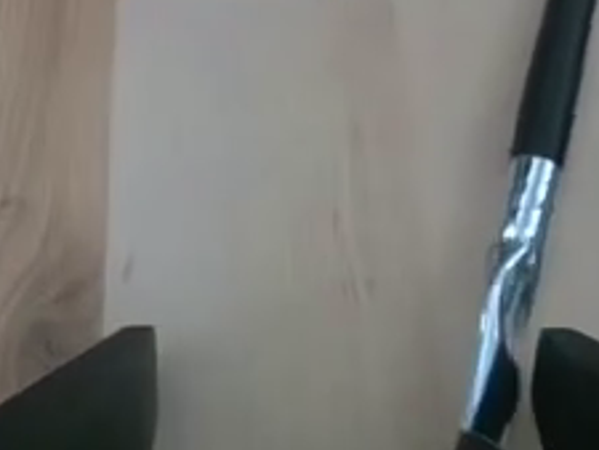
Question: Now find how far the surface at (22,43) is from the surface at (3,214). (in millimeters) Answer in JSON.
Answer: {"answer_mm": 29}

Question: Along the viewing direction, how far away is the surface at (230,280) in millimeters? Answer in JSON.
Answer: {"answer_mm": 118}

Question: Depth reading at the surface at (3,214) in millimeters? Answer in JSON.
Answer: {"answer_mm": 120}

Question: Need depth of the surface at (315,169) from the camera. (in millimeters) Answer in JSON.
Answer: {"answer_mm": 125}

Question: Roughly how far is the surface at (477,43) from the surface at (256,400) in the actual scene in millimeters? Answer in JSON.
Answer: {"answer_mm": 66}

